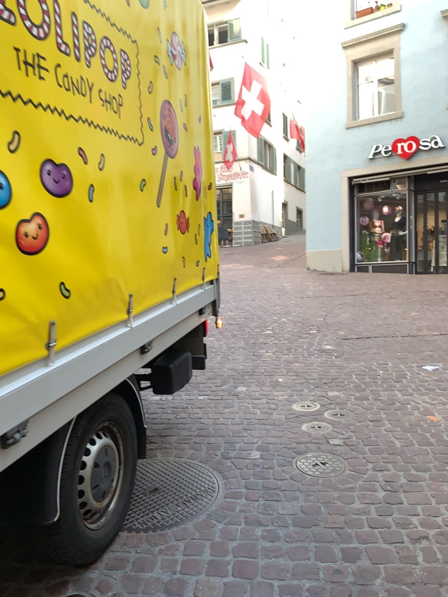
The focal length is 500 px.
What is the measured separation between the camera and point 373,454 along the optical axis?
2.87 meters

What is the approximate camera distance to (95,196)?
1819 mm

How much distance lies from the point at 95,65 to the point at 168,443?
87.4 inches

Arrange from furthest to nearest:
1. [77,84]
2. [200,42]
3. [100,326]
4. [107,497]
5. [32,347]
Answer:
1. [200,42]
2. [107,497]
3. [100,326]
4. [77,84]
5. [32,347]

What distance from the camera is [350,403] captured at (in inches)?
146

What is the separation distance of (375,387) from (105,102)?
3.09 meters

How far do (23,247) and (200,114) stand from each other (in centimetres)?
191

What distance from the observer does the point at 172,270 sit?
108 inches

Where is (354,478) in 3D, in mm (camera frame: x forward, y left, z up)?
(2621, -681, -952)

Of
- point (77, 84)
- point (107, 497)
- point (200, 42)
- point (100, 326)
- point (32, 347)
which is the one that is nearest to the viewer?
point (32, 347)

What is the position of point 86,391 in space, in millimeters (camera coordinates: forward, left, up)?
(1837, 510, -350)

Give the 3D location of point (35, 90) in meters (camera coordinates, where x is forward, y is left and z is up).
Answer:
(1.48, 0.56, 0.61)

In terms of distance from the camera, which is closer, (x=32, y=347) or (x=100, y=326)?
(x=32, y=347)

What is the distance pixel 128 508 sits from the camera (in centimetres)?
239

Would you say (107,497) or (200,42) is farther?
(200,42)

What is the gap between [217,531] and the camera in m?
2.22

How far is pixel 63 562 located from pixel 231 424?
157 cm

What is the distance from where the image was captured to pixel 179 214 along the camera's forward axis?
9.23 ft

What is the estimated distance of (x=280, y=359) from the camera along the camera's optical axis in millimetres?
4922

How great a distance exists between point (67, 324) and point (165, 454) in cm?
159

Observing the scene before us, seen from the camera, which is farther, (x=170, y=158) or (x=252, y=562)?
(x=170, y=158)

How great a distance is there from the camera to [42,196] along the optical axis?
1502 millimetres

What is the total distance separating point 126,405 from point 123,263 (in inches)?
28.0
